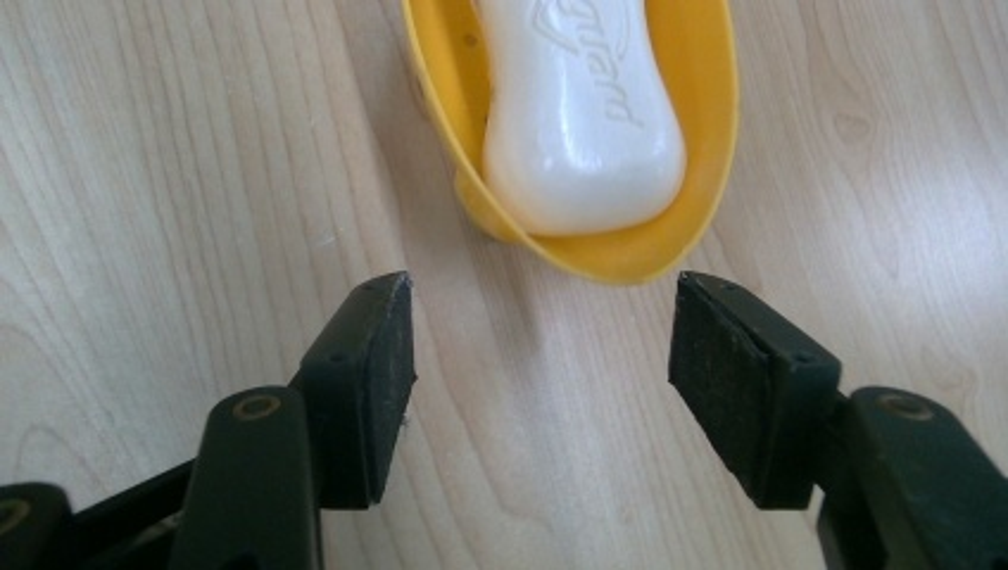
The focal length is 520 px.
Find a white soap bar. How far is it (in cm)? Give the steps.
Location: (583, 148)
Endpoints: (488, 119), (671, 111)
Size in the image = √((671 - 488)² + (119 - 111)²) = 183 px
Actual size ≈ 4.3 cm
Distance = focal length · actual size / size in the image = 520 · 4.3 / 183 = 12.2 cm
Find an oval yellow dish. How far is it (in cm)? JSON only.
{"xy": [624, 255], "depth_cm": 12.4}
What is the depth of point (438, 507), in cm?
15.9
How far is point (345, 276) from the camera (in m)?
0.158
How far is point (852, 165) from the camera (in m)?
0.191
